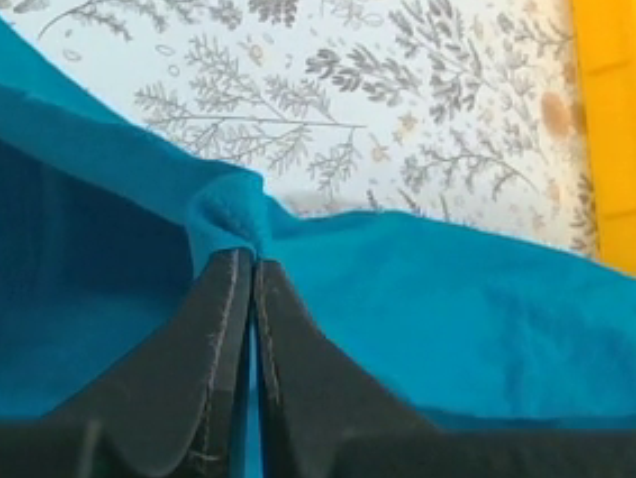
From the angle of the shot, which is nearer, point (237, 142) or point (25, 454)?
point (25, 454)

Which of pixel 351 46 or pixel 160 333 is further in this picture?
pixel 351 46

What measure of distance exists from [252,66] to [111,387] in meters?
0.41

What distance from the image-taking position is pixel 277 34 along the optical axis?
502 mm

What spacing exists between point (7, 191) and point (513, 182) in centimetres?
40.4

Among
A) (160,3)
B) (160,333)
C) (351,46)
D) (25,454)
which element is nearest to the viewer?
(25,454)

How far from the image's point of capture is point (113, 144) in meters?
0.22

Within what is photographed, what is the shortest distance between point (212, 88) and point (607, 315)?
8.78 inches

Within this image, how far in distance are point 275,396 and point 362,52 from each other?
1.597 ft

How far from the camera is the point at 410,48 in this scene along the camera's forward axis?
59.2 centimetres

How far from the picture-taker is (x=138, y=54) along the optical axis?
429 mm

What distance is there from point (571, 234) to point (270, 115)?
0.32m

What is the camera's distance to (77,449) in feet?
0.11

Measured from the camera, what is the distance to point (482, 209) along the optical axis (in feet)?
2.04

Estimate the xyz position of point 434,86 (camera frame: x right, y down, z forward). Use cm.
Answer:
(7.9, -10.5, 60.4)

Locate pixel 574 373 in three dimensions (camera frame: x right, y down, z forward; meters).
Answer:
(0.109, 0.057, 0.392)

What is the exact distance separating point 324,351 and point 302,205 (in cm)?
39.4

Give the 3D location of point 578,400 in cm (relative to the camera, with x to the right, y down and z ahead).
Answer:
(11.2, 6.9, 39.5)

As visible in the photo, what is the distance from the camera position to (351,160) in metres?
0.53

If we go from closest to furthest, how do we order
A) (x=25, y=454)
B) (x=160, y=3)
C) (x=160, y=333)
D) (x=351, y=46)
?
(x=25, y=454) < (x=160, y=333) < (x=160, y=3) < (x=351, y=46)

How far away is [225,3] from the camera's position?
47.7 centimetres

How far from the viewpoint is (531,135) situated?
685mm
